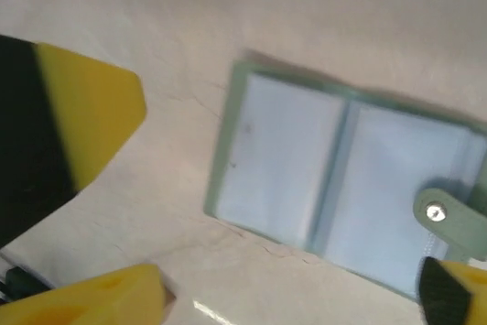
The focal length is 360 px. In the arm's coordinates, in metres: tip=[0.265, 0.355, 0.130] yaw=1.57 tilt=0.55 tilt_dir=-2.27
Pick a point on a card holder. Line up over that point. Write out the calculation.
Card holder: at (332, 169)
Where the gripper would land: (381, 188)
Error right in the picture ≈ -0.027 m
Error up in the picture ≈ 0.008 m
Picture right, in the arm's axes = (cos(yaw), sin(yaw)) = (cos(1.57), sin(1.57)) = (0.001, 1.000)
Picture up, in the arm's axes = (-sin(yaw), cos(yaw)) = (-1.000, 0.001)
Move = error right × picture right + error up × picture up = -0.027 × (0.001, 1.000) + 0.008 × (-1.000, 0.001) = (-0.008, -0.027) m
Target = tip + move = (0.265, 0.355) + (-0.008, -0.027) = (0.257, 0.328) m
Length of the move = √((-0.008)² + (-0.027)²) = 0.028 m
Lined up before moving (within 0.02 m)? 0.028 ≥ 0.02, so no
